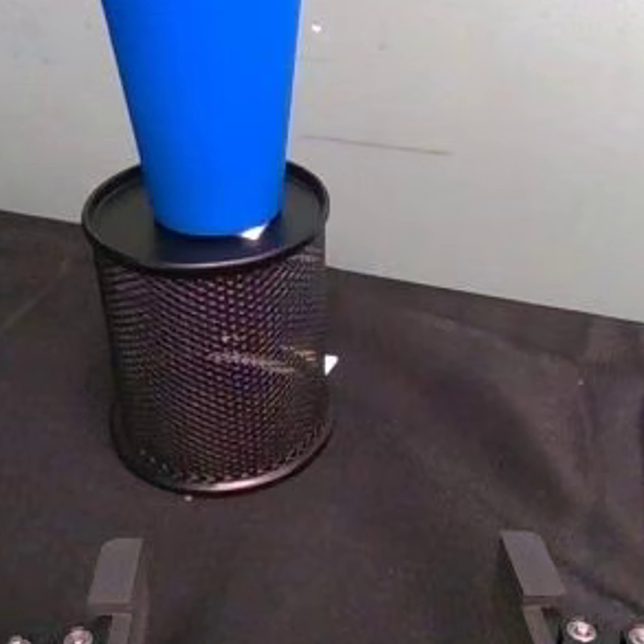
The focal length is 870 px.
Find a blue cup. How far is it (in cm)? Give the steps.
Location: (198, 82)
Opposite edges: (124, 90), (293, 90)
Span in the image = 293 − 124 = 169 px
Actual span ≈ 5.1 cm
Distance = focal length × actual span / span in the image = 870 × 5.1 / 169 = 26.3 cm
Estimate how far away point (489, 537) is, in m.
0.29
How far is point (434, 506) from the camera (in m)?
0.30
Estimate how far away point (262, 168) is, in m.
0.27
